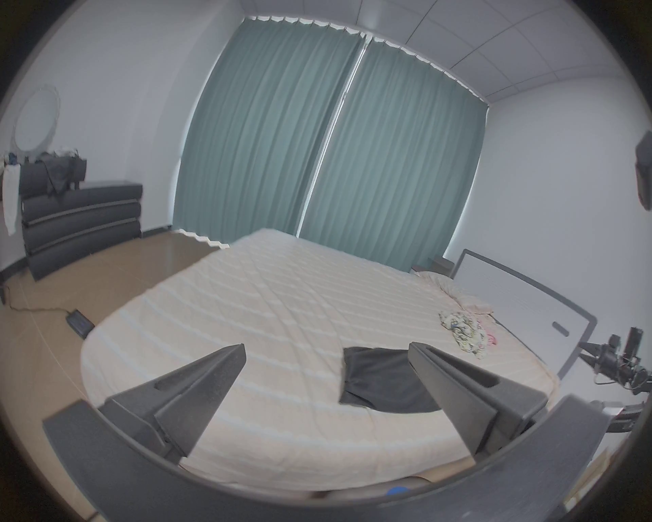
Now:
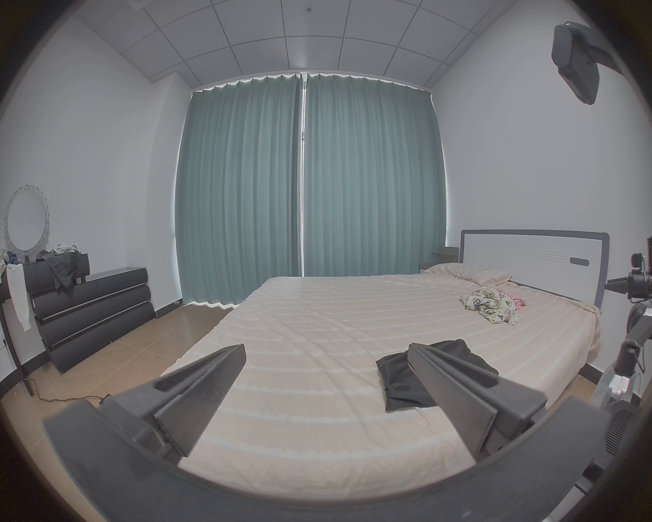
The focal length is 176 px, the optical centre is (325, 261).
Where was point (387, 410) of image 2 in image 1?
[340, 401]
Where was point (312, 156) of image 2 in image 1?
[346, 119]
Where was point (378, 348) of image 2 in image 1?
[348, 335]
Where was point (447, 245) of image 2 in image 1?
[445, 256]
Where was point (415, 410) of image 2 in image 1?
[365, 410]
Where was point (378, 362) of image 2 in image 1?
[345, 350]
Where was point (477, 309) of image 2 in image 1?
[451, 329]
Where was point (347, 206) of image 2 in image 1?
[365, 182]
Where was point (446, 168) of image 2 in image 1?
[473, 184]
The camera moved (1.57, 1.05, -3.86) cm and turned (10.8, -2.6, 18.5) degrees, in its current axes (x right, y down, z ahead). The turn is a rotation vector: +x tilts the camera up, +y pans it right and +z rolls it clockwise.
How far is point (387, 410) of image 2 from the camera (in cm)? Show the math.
Same point in image 1: (340, 401)
Lens distortion: too large to triangulate
Depth ~ 28.3 cm
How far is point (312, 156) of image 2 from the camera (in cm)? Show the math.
Same point in image 1: (346, 119)
Lens distortion: too large to triangulate
Depth ~ 175.2 cm
